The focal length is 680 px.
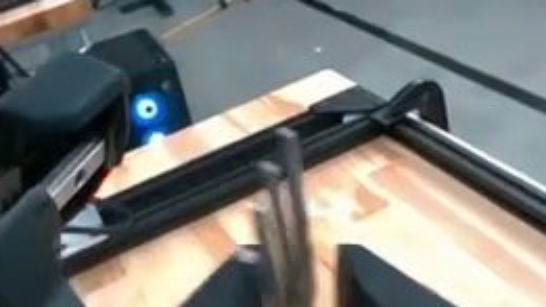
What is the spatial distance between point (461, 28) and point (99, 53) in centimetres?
161.6

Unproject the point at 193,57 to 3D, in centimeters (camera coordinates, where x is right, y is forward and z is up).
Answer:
(-41.3, 352.5, 49.5)

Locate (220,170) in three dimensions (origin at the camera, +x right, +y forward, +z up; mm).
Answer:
(-51, 656, -16)

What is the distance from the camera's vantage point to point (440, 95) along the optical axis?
26.65 inches

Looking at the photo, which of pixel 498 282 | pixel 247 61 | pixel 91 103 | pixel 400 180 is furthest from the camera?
pixel 247 61

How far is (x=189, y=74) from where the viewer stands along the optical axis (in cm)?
333.1

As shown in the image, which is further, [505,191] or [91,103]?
[505,191]

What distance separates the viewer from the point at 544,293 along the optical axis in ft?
1.464

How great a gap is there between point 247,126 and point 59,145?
561 mm

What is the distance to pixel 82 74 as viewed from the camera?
0.190m

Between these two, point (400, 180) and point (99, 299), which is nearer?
point (99, 299)

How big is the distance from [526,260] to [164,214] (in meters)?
0.305

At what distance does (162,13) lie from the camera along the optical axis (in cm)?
422.5

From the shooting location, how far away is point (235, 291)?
8.6 cm

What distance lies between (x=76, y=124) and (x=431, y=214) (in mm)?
414

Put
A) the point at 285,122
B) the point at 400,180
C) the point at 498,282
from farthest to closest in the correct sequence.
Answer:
the point at 285,122, the point at 400,180, the point at 498,282

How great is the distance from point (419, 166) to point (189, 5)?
3.813 meters

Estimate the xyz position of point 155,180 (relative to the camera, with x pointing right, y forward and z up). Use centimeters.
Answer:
(-11.5, 66.3, -2.7)

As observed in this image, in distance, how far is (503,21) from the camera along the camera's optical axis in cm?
299.0

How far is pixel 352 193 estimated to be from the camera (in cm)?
59.8

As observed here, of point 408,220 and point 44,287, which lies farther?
point 408,220

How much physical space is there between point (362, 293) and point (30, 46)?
153.2cm

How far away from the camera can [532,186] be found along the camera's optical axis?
1.706 ft
